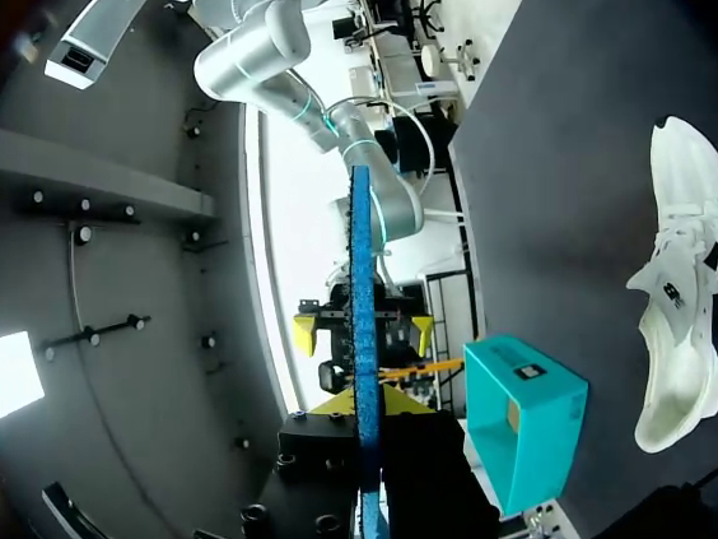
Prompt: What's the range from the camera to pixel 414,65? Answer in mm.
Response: 2890 mm.

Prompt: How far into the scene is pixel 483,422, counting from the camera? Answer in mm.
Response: 655 mm.

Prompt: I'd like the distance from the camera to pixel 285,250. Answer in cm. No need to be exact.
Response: 329 cm.

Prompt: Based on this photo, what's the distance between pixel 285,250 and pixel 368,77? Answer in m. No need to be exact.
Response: 2.63 m.

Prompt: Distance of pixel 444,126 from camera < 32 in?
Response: No.

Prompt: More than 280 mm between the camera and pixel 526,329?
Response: Yes.

